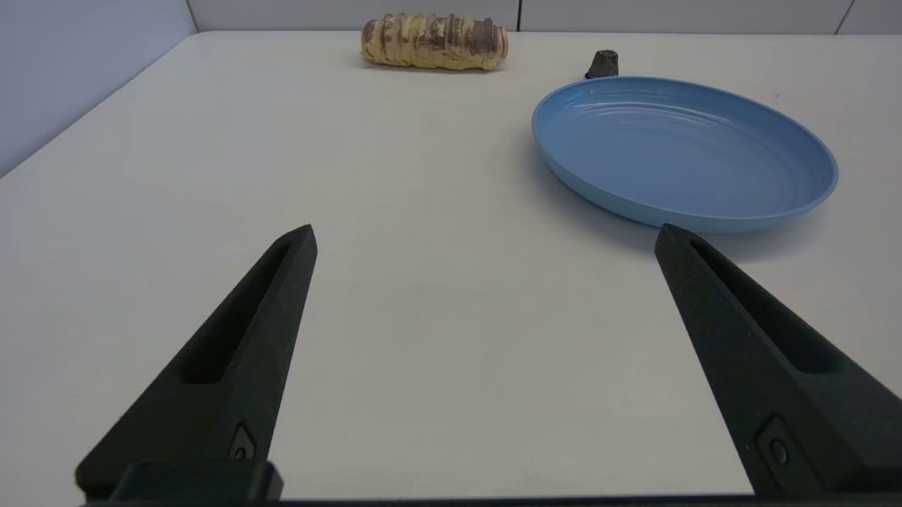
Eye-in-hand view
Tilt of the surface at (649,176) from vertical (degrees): 89 degrees
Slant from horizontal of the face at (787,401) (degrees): 89 degrees
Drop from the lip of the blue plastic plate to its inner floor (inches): 1 in
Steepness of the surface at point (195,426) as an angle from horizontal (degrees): 8 degrees
